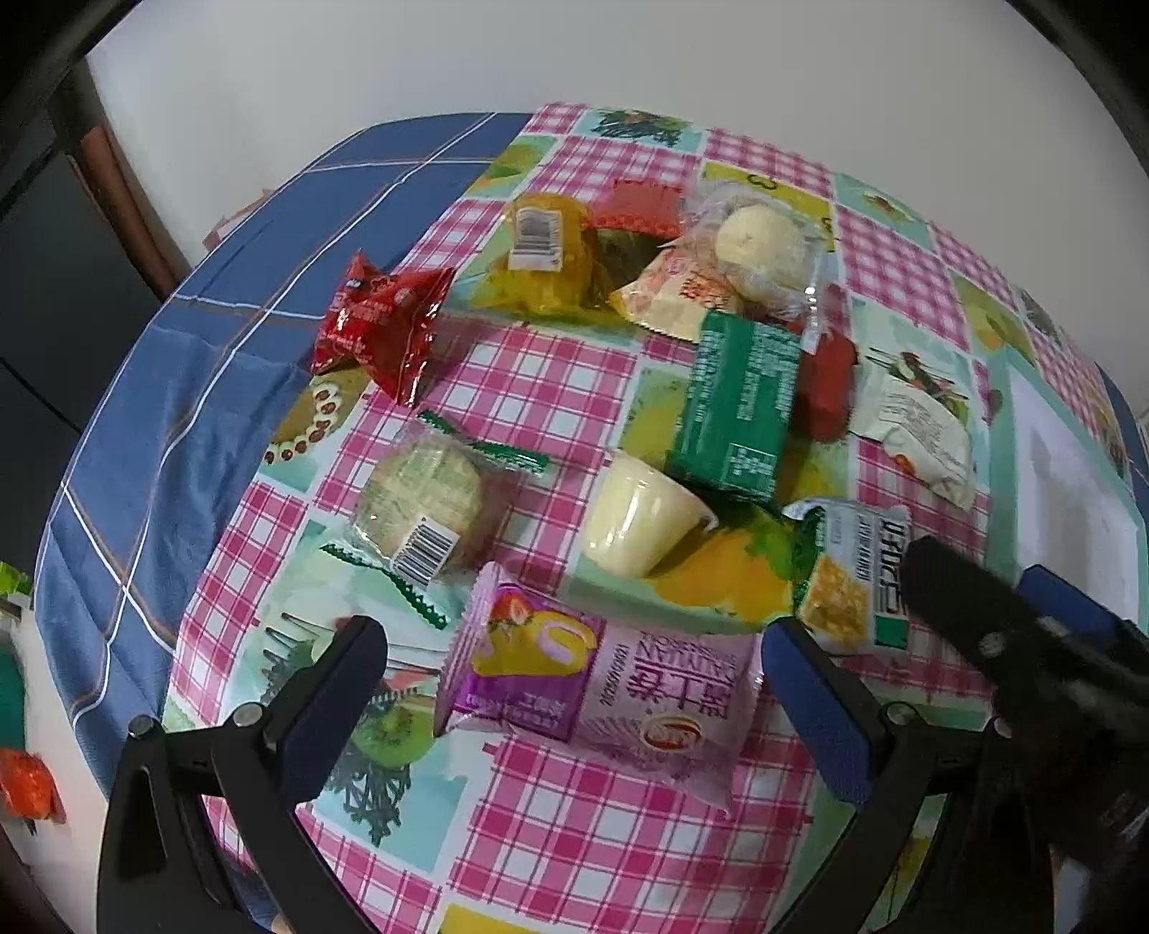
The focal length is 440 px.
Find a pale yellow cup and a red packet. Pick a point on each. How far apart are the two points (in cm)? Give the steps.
Pale yellow cup: pixel (638, 518), depth ≈ 14.2 cm
Red packet: pixel (380, 323), depth ≈ 17.4 cm
Difference in the image plane ≈ 13.7 cm
Depth difference = 17.4 - 14.2 = 3.2 cm
Straight-line distance = √(difference in the image plane² + depth difference²) = √(13.7² + 3.2²) = 14.1 cm
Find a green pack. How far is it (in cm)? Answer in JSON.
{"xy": [740, 401], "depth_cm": 15.7}
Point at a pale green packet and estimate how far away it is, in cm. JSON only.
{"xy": [918, 430], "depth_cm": 17.3}
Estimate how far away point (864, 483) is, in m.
0.18
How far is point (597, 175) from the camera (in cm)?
27.9
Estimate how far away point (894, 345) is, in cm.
22.0
